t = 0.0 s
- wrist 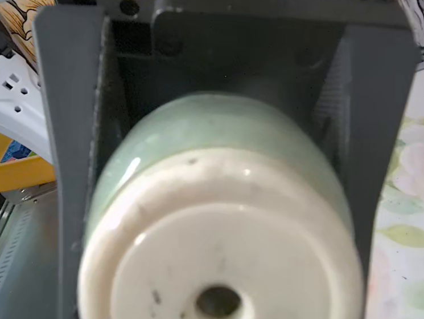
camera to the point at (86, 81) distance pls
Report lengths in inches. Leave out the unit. 3.9
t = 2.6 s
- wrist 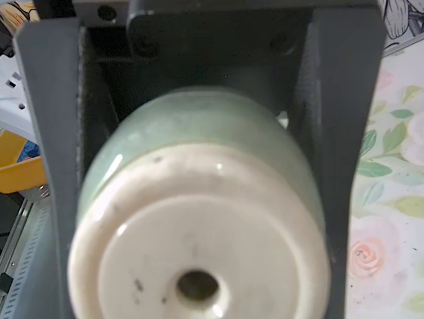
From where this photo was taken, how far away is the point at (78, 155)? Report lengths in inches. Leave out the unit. 3.9
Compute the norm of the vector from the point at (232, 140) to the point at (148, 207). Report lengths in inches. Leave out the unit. 0.7
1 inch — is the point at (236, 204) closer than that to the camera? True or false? False.
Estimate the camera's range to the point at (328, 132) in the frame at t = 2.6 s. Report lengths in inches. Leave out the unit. 3.8
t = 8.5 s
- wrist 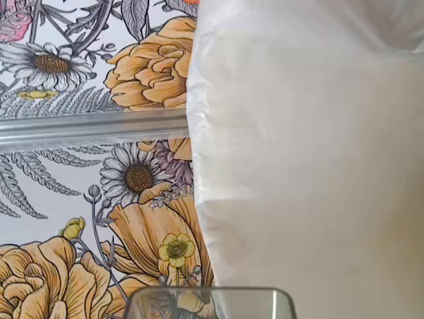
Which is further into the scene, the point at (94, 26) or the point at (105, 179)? point at (105, 179)
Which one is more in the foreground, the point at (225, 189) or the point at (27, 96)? point at (225, 189)
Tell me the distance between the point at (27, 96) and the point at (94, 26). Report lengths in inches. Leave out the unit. 7.4
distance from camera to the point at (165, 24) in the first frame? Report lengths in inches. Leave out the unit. 4.0
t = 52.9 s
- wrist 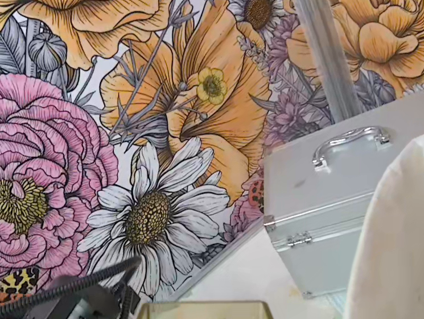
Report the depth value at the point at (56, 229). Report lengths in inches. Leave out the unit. 24.0
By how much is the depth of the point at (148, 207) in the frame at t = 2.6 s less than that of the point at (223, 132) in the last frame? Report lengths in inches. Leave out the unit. 24.4
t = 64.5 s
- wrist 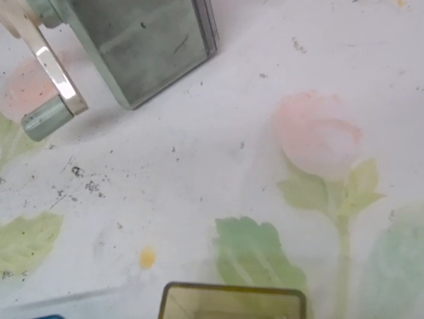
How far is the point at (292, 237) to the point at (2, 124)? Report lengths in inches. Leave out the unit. 6.5
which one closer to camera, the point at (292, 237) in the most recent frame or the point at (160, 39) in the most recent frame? point at (292, 237) in the most recent frame
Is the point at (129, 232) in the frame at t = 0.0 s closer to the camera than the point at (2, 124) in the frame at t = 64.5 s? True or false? True.
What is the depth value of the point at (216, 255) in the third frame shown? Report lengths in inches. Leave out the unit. 9.1
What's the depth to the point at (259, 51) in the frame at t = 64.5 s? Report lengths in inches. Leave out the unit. 7.7
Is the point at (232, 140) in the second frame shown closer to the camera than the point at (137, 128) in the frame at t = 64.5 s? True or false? True.
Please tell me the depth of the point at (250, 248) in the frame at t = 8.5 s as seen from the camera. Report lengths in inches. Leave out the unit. 9.2
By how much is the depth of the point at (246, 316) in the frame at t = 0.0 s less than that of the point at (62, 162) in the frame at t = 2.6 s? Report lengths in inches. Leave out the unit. 1.4
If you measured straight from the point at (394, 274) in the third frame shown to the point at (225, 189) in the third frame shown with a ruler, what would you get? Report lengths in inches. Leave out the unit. 4.2
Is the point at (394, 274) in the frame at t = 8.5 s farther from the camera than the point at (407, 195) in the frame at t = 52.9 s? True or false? False.
